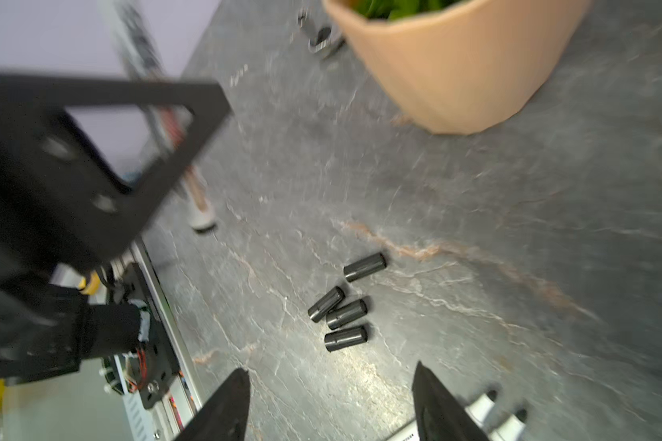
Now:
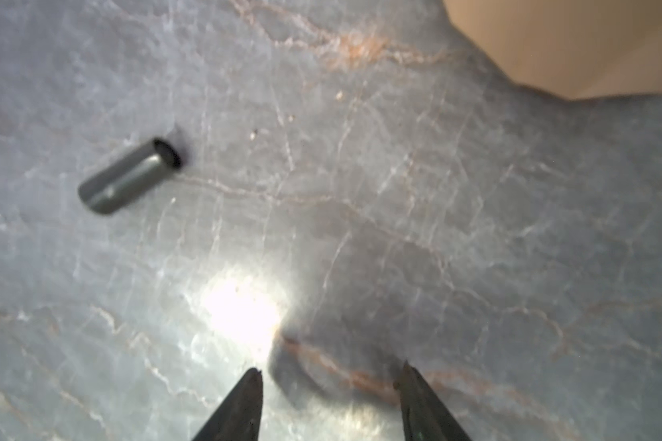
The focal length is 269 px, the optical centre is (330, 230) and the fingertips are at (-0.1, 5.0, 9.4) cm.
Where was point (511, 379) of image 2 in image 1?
[477, 243]
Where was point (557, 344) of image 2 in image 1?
[499, 224]
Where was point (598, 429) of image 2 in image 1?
[526, 266]
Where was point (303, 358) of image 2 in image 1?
[378, 242]
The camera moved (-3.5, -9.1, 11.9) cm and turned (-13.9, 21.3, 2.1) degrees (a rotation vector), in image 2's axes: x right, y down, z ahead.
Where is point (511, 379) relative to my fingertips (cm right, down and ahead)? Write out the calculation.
In image 1: (477, 243)
Lens distortion: small
Without the rotation = (477, 243) rotated by (13.9, -21.3, -2.1) degrees = (365, 175)
Shift in y = 175 - 379 = -204 px
Pixels from centre = 175 - 230 = -55 px
Depth = (focal length × move down - pixels from centre × move ahead) / shift = (269 × (-9.1) - (-55) × 11.9) / (-204) = (-2447.9 - (-654.5)) / (-204) = -1793.4 / (-204) = 8.8 cm
Right of the camera ≈ 5.9 cm
Down from the camera ≈ 4.6 cm
Offset = (right, down, depth) - fingertips = (5.9, 4.6, 8.8) - (-0.1, 5.0, 9.4) = (6.0, -0.4, -0.6) cm
Between the fingers? no
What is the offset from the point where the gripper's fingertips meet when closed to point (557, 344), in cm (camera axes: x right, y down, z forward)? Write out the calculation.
In image 1: (499, 224)
Lens distortion: small
Without the rotation = (499, 224) rotated by (13.9, -21.3, -2.1) degrees = (383, 158)
Shift in y = 158 - 344 = -186 px
Pixels from centre = 158 - 230 = -72 px
Depth = (focal length × move down - pixels from centre × move ahead) / shift = (269 × (-9.1) - (-72) × 11.9) / (-186) = (-2447.9 - (-856.8)) / (-186) = -1591.1 / (-186) = 8.6 cm
Right of the camera ≈ 7.2 cm
Down from the camera ≈ 3.4 cm
Offset = (right, down, depth) - fingertips = (7.2, 3.4, 8.6) - (-0.1, 5.0, 9.4) = (7.3, -1.6, -0.8) cm
Between the fingers? no
